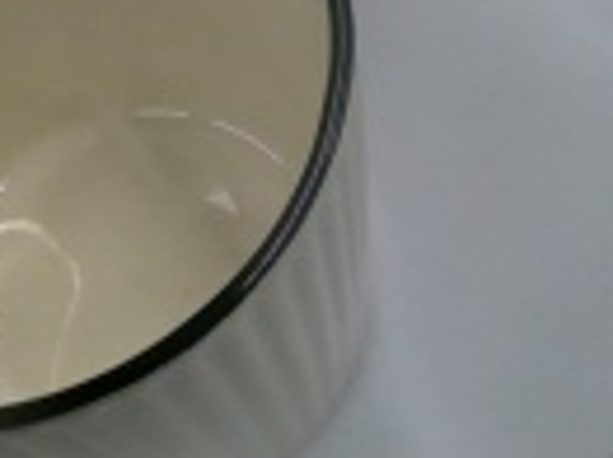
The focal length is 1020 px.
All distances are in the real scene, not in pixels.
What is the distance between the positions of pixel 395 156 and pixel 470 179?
16mm

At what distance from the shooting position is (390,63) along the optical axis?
221 millimetres

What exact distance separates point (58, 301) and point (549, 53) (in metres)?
0.115

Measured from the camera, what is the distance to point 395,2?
0.745 feet

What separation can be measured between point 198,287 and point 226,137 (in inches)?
1.30

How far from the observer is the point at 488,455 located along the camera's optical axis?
0.616 feet

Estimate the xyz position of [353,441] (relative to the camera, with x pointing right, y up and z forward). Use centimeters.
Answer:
(0.9, -4.0, 19.0)

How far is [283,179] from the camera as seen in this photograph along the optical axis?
0.211 m

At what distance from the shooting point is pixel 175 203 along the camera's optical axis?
212mm

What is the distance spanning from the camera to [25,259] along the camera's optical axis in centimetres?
21.1

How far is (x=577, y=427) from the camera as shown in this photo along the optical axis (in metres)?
0.188

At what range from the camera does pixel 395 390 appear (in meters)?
0.194

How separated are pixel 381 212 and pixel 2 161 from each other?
0.079m

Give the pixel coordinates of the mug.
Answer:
(2,95)

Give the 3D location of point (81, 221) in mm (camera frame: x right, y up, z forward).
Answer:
(-47, 1, 213)
